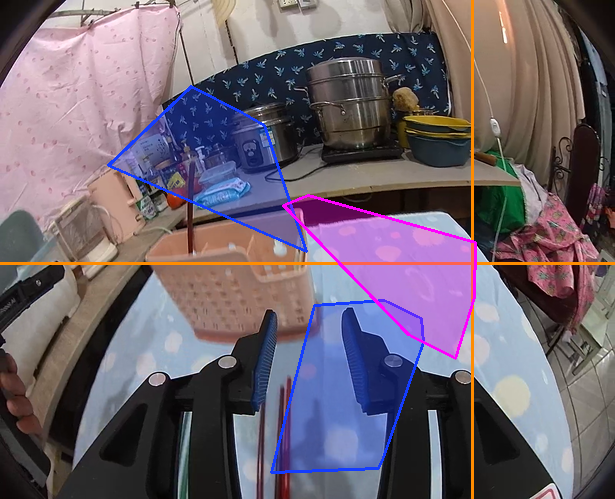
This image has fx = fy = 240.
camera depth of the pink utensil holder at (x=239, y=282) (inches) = 9.3
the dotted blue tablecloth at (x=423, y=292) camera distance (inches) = 12.1
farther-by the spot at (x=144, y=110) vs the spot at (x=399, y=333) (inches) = 21.2
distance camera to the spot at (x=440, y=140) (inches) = 21.7
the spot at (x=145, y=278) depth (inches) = 20.2
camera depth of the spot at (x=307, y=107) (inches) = 37.7
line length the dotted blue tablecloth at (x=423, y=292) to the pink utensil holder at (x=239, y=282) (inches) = 9.6
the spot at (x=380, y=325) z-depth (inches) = 11.0
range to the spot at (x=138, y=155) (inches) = 34.2
